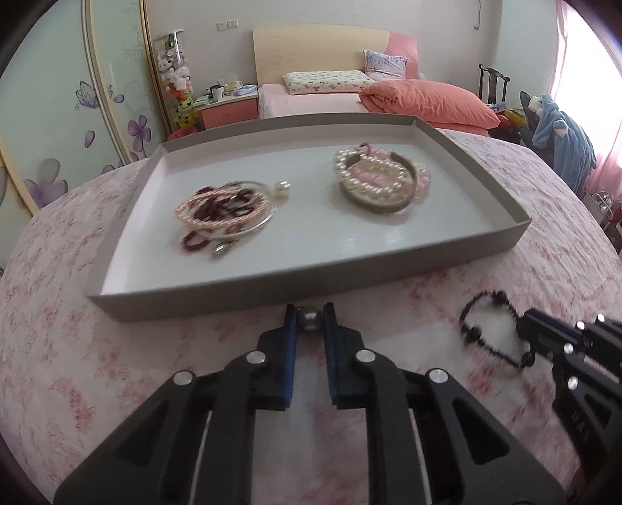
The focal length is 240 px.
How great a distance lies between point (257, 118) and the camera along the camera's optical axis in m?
1.594

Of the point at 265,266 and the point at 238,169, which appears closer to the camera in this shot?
the point at 265,266

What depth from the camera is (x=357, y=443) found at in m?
0.085

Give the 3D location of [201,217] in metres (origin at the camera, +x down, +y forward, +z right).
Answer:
(-0.028, 0.170, -0.084)

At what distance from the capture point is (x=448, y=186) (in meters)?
0.206

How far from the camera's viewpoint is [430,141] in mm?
242

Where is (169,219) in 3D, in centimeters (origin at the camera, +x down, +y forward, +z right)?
(-3.0, 18.2, -12.4)

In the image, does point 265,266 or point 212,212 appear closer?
point 265,266

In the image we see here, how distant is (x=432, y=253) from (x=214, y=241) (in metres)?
0.142

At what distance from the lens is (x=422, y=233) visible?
16.6 centimetres

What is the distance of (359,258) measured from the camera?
109mm

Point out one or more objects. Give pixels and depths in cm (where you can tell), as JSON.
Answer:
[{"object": "grey tray", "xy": [202, 299], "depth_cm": 11.2}, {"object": "small silver ball", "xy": [309, 319], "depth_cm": 12.0}, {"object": "metal bangle", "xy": [379, 183]}]

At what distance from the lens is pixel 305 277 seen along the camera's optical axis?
11.2cm

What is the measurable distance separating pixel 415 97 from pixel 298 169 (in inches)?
40.98

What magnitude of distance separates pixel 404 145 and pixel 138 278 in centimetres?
31.0

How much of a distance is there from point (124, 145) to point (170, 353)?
1589mm

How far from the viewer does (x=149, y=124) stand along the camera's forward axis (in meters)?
1.357

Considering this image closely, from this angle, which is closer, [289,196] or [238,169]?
[289,196]
